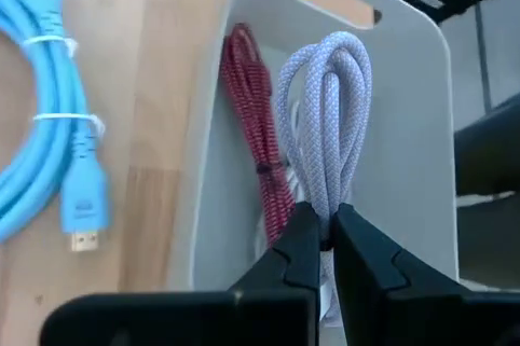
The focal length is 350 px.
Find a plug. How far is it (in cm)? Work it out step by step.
Location: (84, 183)
Opposite edges: (84, 128), (84, 250)
Apparent size = 250 - 128 = 122 px
Real size ≈ 5.6 cm
Depth = focal length · real size / apparent size = 350 · 5.6 / 122 = 16.1 cm
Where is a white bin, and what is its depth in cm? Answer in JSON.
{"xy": [402, 185], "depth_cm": 21.9}
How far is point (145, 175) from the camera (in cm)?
18.8
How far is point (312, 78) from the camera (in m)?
0.096
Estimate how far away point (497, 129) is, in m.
0.779
